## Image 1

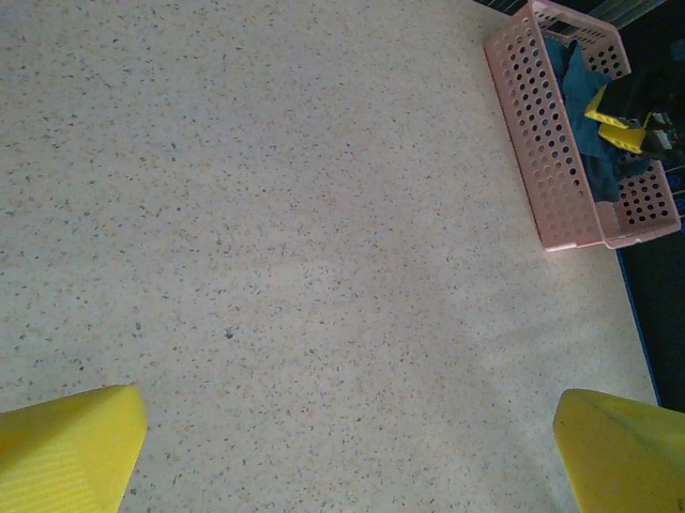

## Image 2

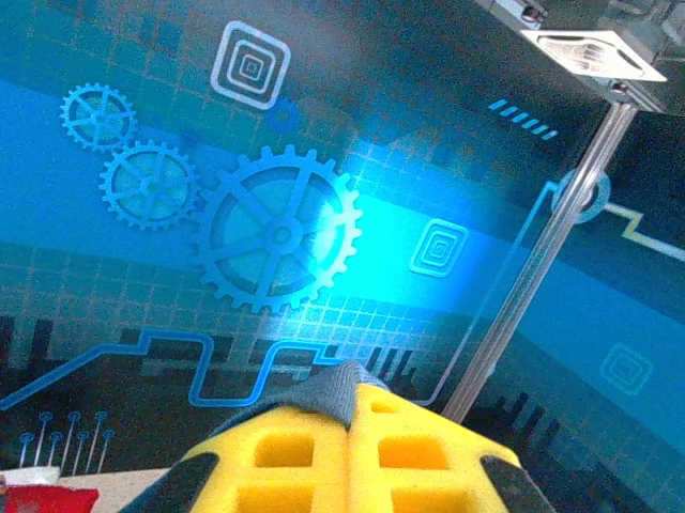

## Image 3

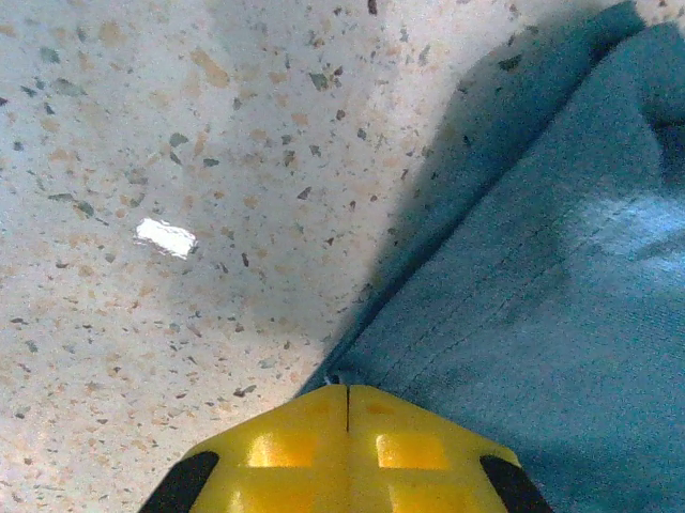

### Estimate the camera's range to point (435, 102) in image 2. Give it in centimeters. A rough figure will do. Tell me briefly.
About 69 centimetres from the camera.

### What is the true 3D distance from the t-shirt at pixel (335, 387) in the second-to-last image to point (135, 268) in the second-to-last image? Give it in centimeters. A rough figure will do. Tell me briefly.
58 centimetres or so.

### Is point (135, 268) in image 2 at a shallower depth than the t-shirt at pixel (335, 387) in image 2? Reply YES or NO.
NO.

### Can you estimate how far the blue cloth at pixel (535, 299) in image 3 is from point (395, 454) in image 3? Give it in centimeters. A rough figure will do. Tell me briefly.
About 5 centimetres, straight-line.

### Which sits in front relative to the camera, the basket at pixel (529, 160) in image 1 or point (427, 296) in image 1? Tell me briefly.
Point (427, 296) in image 1 sits closer.

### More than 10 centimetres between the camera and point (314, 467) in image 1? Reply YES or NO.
YES.

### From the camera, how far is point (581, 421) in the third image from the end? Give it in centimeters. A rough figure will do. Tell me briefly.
The camera is 8 centimetres from point (581, 421) in the third image from the end.

